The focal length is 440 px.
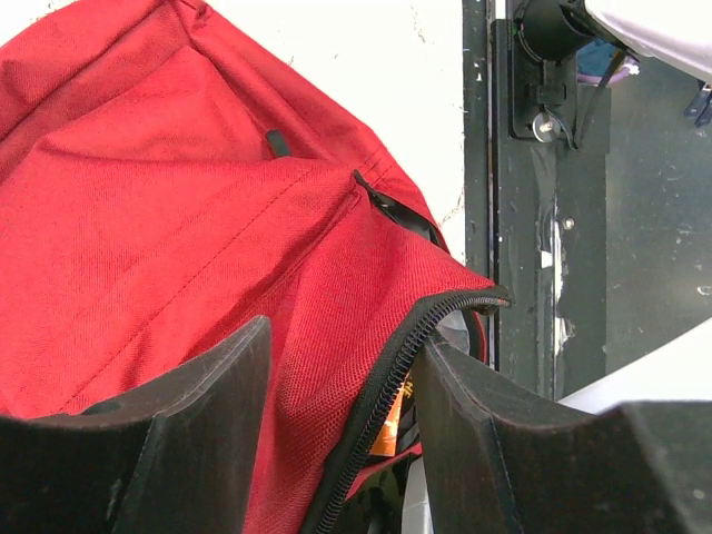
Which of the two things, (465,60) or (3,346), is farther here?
(465,60)

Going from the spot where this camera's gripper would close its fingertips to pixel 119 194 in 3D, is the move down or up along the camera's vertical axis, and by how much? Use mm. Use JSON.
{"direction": "up", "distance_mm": 69}

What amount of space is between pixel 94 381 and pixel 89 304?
47mm

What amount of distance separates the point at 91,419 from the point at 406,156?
1.194 feet

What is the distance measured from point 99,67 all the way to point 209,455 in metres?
0.313

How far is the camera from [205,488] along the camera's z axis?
0.269ft

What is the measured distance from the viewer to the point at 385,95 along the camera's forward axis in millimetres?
386

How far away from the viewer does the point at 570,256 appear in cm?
43.8

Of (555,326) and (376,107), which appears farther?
(555,326)

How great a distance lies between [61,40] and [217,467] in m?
0.324

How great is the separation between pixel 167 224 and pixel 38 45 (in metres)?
0.146

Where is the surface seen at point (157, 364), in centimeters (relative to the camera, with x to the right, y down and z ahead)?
(-12.3, 5.6, 26.4)

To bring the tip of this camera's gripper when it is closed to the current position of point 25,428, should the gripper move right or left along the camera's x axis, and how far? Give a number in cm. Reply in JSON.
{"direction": "left", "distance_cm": 2.6}

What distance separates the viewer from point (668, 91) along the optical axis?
0.455 m

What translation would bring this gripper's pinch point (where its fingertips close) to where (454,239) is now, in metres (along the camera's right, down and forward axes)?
(0.096, -0.049, 0.260)

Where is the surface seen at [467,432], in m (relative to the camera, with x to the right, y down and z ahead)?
(0.017, 0.026, 0.069)

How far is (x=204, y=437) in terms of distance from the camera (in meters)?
0.081

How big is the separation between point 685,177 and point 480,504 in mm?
542

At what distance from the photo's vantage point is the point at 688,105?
0.462m

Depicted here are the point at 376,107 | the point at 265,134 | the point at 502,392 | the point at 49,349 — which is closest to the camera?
the point at 502,392

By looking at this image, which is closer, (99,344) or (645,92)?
(99,344)

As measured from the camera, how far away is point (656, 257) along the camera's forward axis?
465 mm

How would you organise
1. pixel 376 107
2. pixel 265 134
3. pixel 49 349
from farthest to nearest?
pixel 376 107 → pixel 265 134 → pixel 49 349

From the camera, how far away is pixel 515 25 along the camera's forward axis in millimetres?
404

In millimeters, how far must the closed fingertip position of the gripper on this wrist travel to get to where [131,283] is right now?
181

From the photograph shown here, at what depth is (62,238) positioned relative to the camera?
0.887 feet

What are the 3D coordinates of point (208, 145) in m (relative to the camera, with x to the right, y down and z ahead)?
(-0.109, -0.092, 0.315)
